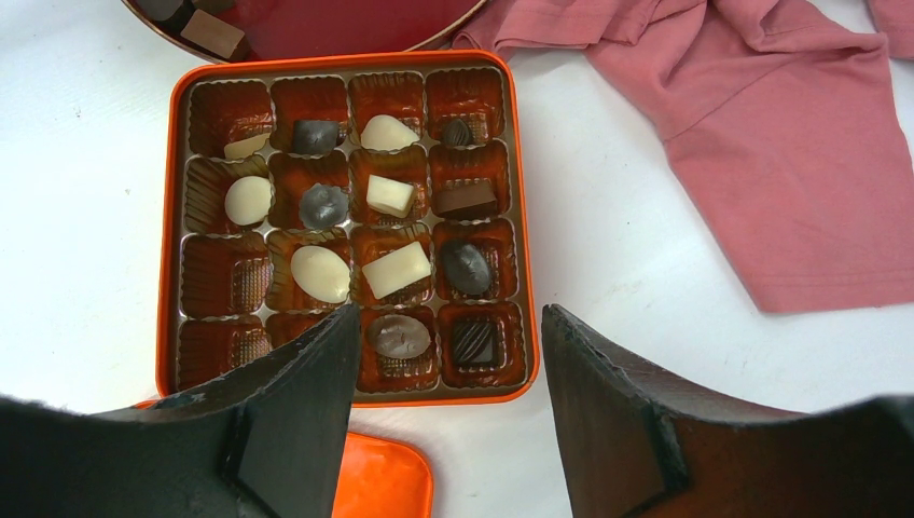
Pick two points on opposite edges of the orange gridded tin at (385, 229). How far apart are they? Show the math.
Real size: about 18.1 cm
Opposite edges: (163, 236), (525, 225)
Size in pixels = sqrt((525 - 163)^2 + (236 - 225)^2) = 362 px
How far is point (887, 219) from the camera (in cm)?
29.0
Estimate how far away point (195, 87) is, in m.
0.248
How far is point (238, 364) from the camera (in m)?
0.258
